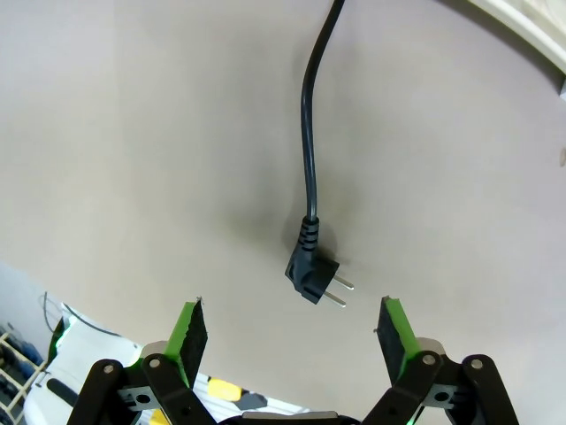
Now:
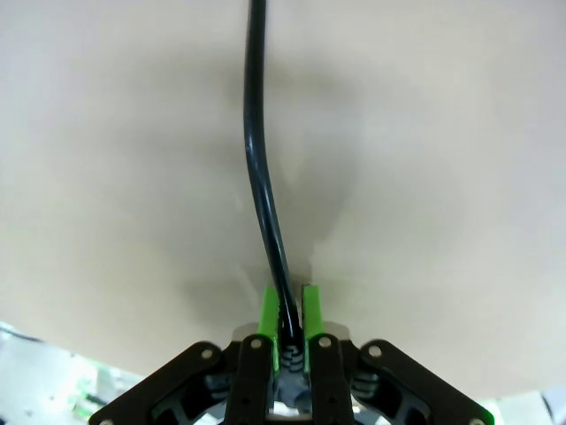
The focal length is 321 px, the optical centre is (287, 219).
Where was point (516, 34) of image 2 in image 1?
[503, 240]
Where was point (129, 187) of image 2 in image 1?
[264, 289]
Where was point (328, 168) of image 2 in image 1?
[374, 300]
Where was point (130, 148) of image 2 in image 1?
[270, 271]
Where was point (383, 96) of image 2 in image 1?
[412, 272]
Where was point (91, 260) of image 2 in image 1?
[223, 317]
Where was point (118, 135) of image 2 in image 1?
[264, 263]
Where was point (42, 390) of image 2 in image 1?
hidden
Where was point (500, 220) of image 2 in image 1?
[462, 332]
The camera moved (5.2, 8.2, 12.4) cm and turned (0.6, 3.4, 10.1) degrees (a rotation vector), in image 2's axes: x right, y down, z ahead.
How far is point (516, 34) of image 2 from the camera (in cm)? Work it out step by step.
Match in image 1: (503, 240)
Lens distortion: too large to triangulate
Depth by eye ≈ 11.2 cm
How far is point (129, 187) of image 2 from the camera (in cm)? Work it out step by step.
Match in image 1: (264, 289)
Lens distortion: too large to triangulate
Depth by eye ≈ 14.2 cm
